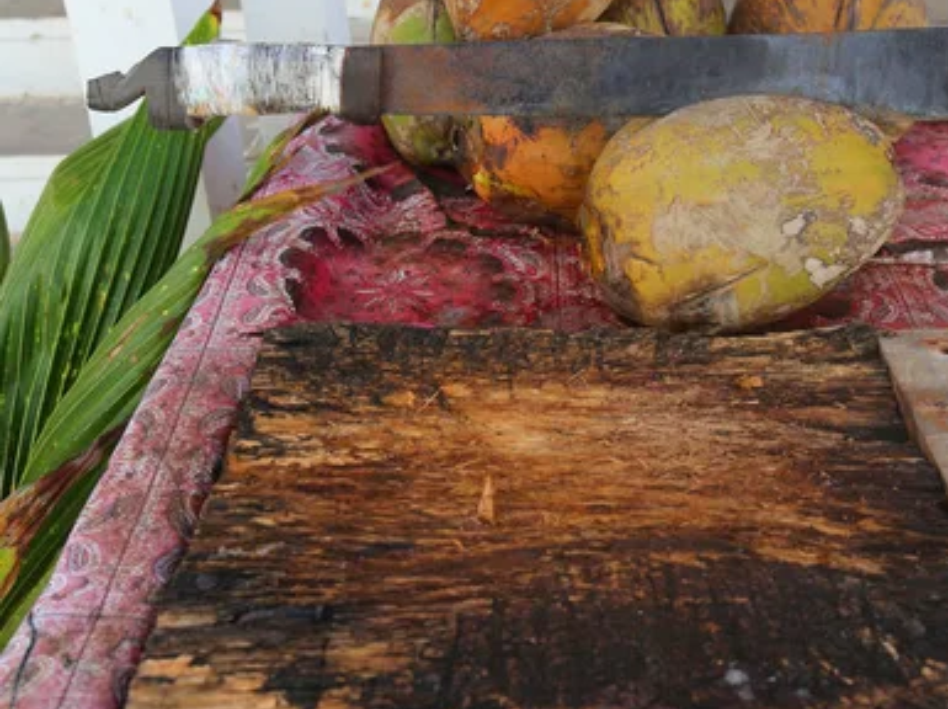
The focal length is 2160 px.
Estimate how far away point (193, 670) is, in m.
1.097
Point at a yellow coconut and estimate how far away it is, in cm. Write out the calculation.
Location: (737, 210)
Edge pixels: (587, 249), (895, 171)
Span in pixels = √((895 - 587)² + (249 - 171)²) = 318 px
True span ≈ 20.1 cm
Distance = focal length · true span / span in pixels = 2160 · 20.1 / 318 = 136.5 cm
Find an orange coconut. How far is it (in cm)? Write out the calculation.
Location: (538, 156)
Edge pixels: (496, 205), (631, 28)
Span in pixels = √((631 - 496)² + (205 - 28)²) = 223 px
True span ≈ 15.6 cm
Distance = focal length · true span / span in pixels = 2160 · 15.6 / 223 = 151.1 cm
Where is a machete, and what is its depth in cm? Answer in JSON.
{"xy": [589, 75], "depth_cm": 142.4}
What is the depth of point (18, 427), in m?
1.599
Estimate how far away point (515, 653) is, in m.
1.102
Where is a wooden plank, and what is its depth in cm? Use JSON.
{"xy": [582, 584], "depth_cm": 113.9}
